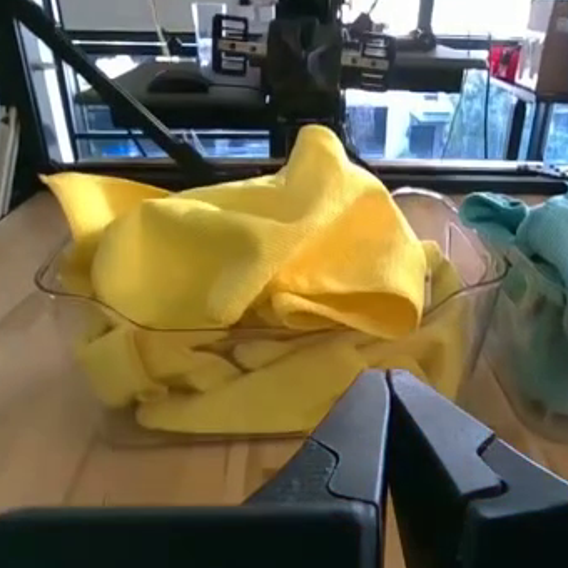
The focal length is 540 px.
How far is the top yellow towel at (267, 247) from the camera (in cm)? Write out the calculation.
Actual size ≈ 17.5 cm
Endpoints: (89, 282), (405, 221)
Apparent size = sqrt((405 - 89)^2 + (282 - 221)^2) = 322 px
Depth = focal length * actual size / apparent size = 540 * 17.5 / 322 = 29.3 cm
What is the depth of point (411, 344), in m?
0.307
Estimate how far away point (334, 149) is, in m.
0.315
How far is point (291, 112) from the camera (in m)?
0.673
